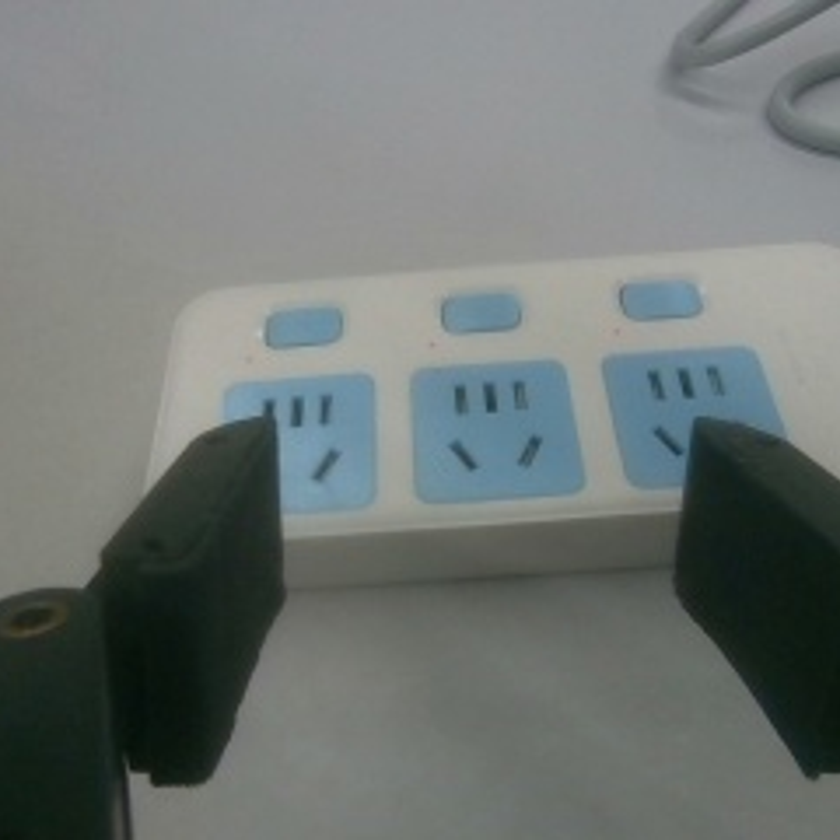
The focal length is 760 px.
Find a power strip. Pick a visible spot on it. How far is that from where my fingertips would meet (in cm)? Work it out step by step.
Where the fingertips would meet: at (475, 464), depth ≈ 11.2 cm
Power strip: at (484, 393), depth ≈ 16.6 cm
Ahead = object depth - fingertip depth = 16.6 - 11.2 = 5.4 cm
Right of the fingertips ≈ 0.6 cm
Down from the fingertips ≈ -1.2 cm
Distance = sqrt(ahead^2 + right^2 + down^2) = sqrt(5.4^2 + 0.6^2 + (-1.2)^2) = 5.6 cm
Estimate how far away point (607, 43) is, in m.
0.29
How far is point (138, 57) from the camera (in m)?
0.30
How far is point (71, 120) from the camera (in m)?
0.28
